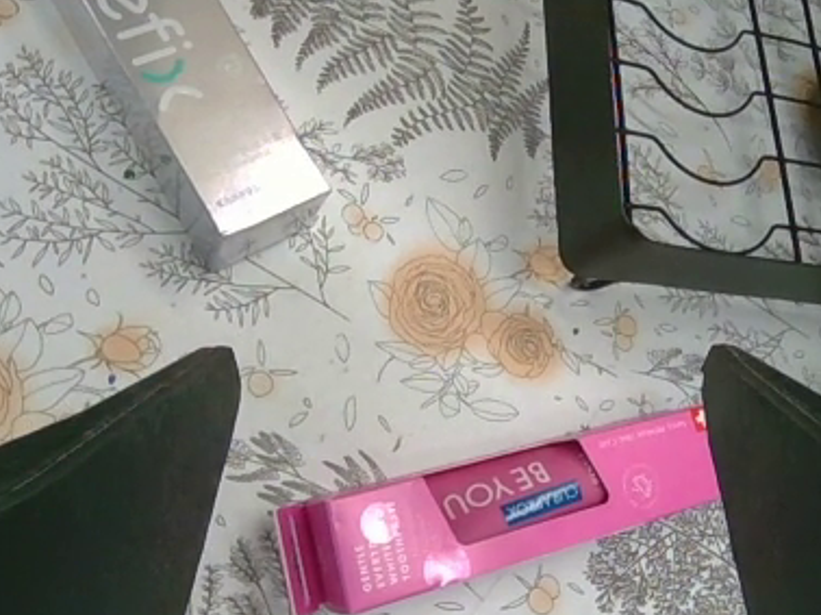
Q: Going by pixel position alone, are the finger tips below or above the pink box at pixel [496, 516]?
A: above
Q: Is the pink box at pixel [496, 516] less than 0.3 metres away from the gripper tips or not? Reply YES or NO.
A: YES
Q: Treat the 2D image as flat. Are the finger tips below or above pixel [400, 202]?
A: below
